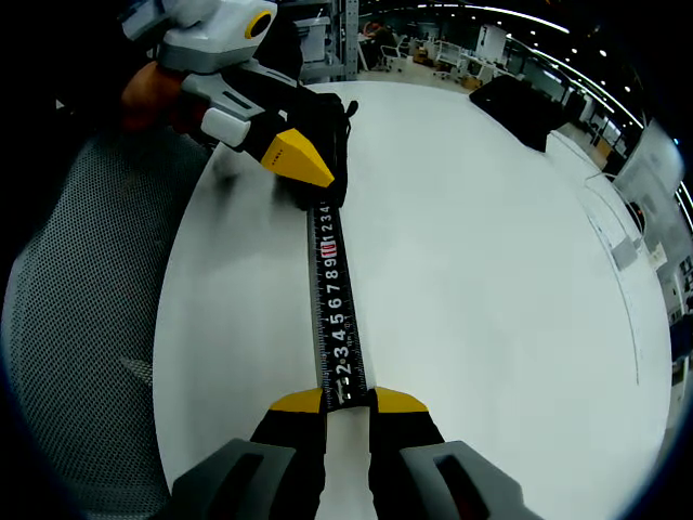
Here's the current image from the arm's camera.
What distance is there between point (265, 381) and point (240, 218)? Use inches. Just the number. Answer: 5.7
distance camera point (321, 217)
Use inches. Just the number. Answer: 6.7
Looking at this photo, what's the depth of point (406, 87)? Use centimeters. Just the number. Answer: 38.8
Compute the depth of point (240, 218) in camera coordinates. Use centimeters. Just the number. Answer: 19.1
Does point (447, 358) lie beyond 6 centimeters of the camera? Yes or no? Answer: yes
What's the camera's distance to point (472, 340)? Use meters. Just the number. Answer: 0.138
